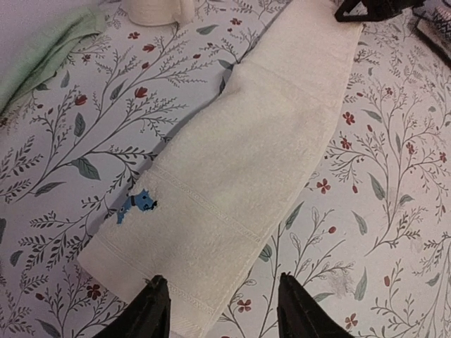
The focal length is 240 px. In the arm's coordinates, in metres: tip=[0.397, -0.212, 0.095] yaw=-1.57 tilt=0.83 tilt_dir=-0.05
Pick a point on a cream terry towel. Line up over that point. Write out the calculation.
Cream terry towel: pixel (234, 170)
Going straight down, the gripper lands at: (218, 274)
Offset right in the image ≈ 0.014 m
Offset up in the image ≈ 0.088 m
Image right, in the arm's axes = (cos(yaw), sin(yaw)) = (cos(-1.57), sin(-1.57)) = (0.001, -1.000)
Image up, in the arm's axes = (-sin(yaw), cos(yaw)) = (1.000, 0.001)
Move = offset right × image right + offset up × image up = 0.014 × (0.001, -1.000) + 0.088 × (1.000, 0.001) = (0.088, -0.014) m
Target = tip + move = (0.397, -0.212) + (0.088, -0.014) = (0.485, -0.226) m
Length of the move = √(0.088² + (-0.014)²) = 0.089 m
Lined up before the move (within 0.02 m)? 0.089 ≥ 0.02, so no
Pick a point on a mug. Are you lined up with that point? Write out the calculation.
Mug: pixel (144, 12)
Going straight down, the gripper lands at: (218, 274)
Offset right in the image ≈ -0.100 m
Offset up in the image ≈ 0.297 m
Image right, in the arm's axes = (cos(yaw), sin(yaw)) = (cos(-1.57), sin(-1.57)) = (0.001, -1.000)
Image up, in the arm's axes = (-sin(yaw), cos(yaw)) = (1.000, 0.001)
Move = offset right × image right + offset up × image up = -0.100 × (0.001, -1.000) + 0.297 × (1.000, 0.001) = (0.297, 0.100) m
Target = tip + move = (0.397, -0.212) + (0.297, 0.100) = (0.694, -0.112) m
Length of the move = √(0.297² + 0.100²) = 0.313 m
Lined up (within 0.02 m)? 0.313 ≥ 0.02, so no
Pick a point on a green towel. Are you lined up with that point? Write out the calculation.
Green towel: pixel (46, 51)
Going straight down, the gripper lands at: (218, 274)
Offset right in the image ≈ -0.237 m
Offset up in the image ≈ 0.246 m
Image right, in the arm's axes = (cos(yaw), sin(yaw)) = (cos(-1.57), sin(-1.57)) = (0.001, -1.000)
Image up, in the arm's axes = (-sin(yaw), cos(yaw)) = (1.000, 0.001)
Move = offset right × image right + offset up × image up = -0.237 × (0.001, -1.000) + 0.246 × (1.000, 0.001) = (0.246, 0.237) m
Target = tip + move = (0.397, -0.212) + (0.246, 0.237) = (0.643, 0.025) m
Length of the move = √(0.246² + 0.237²) = 0.342 m
Lined up (within 0.02 m)? 0.342 ≥ 0.02, so no
